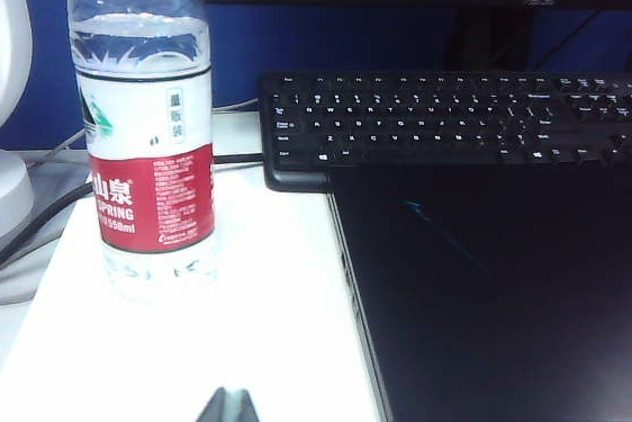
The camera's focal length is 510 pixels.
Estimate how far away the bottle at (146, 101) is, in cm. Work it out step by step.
Actual size ≈ 6.1 cm
Edges: (82, 109), (211, 95)
Size in pixels = √((211 − 82)² + (109 − 95)²) = 130 px
Depth = focal length × actual size / size in pixels = 510 × 6.1 / 130 = 23.9 cm
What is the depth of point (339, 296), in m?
0.293
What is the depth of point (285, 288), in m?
0.298
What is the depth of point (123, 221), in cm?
26.0
